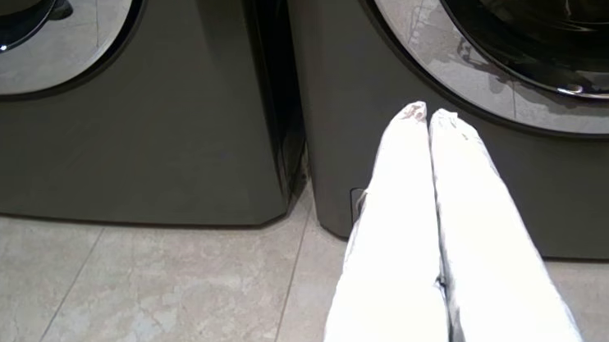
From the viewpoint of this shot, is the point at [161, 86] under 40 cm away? No
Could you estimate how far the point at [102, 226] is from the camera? About 94.8 cm
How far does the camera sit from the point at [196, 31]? About 61.7 cm
